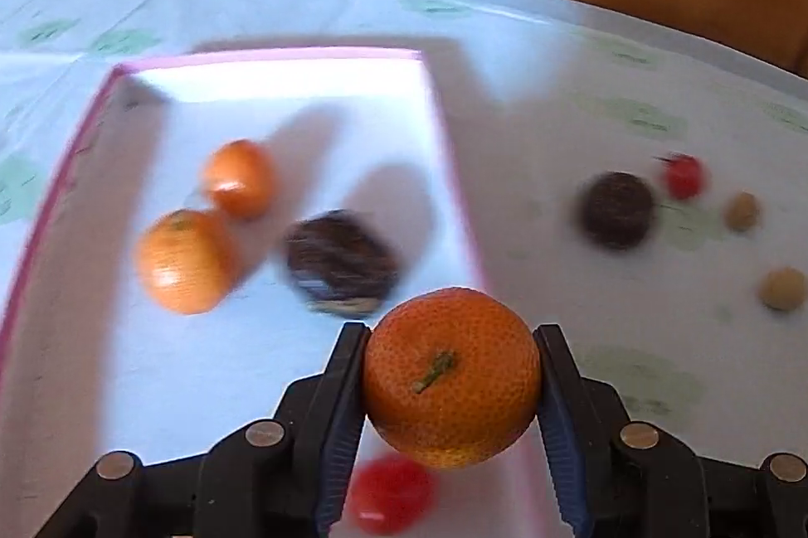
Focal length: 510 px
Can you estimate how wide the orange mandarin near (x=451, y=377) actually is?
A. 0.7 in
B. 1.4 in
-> B
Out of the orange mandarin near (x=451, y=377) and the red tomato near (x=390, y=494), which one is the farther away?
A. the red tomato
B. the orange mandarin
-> A
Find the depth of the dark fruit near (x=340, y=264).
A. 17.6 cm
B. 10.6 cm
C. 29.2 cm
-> A
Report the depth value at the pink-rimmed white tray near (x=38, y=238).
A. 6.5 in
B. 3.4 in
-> A
